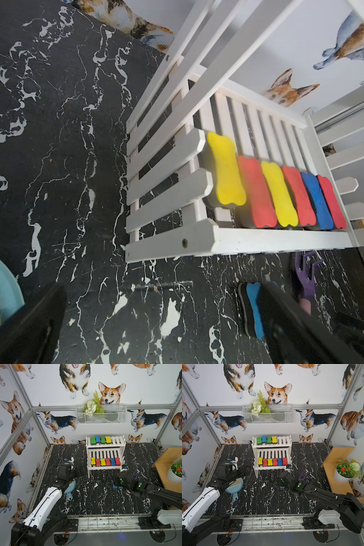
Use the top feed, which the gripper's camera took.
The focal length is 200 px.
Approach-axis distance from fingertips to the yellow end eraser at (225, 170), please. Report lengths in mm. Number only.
110

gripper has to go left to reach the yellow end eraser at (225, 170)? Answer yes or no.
no

